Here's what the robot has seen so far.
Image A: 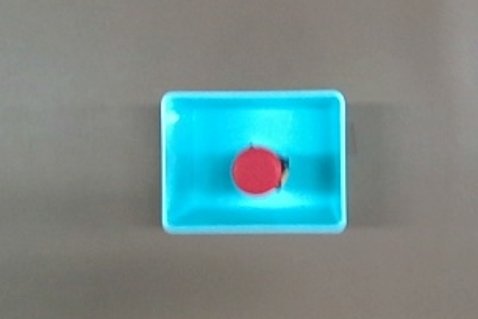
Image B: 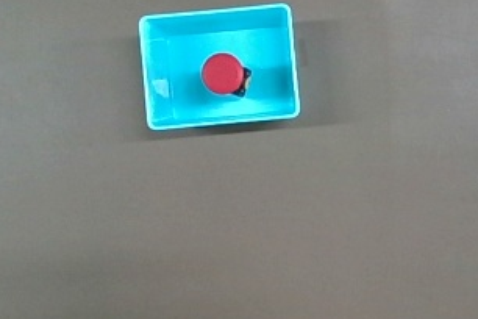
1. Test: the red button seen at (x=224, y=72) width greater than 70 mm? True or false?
false
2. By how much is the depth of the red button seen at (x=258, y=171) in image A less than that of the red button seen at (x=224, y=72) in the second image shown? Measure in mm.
95 mm
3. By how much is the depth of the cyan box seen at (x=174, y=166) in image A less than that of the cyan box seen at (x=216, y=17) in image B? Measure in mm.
95 mm
